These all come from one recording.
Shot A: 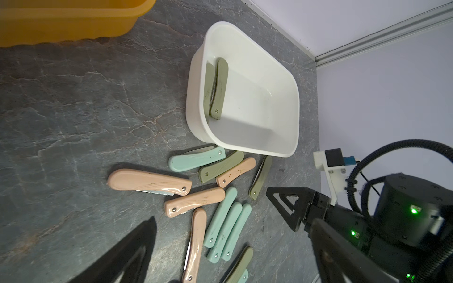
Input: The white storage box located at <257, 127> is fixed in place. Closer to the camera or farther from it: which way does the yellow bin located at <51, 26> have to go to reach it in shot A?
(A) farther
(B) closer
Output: (A) farther
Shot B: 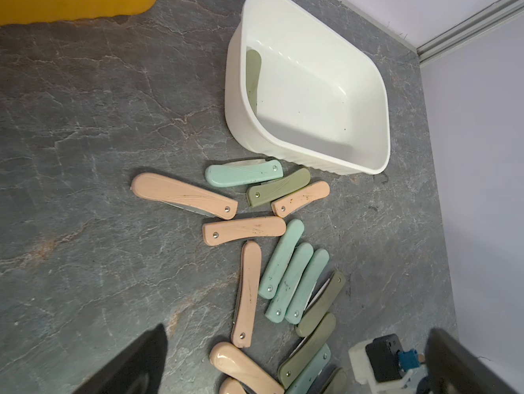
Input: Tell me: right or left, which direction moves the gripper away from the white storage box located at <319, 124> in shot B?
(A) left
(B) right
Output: (A) left
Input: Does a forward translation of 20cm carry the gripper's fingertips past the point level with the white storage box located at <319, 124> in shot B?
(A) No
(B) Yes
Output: (A) No
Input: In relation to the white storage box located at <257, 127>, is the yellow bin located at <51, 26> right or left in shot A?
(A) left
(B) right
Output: (A) left
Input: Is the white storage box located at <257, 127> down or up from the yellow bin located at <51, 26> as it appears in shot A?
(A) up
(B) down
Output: (B) down
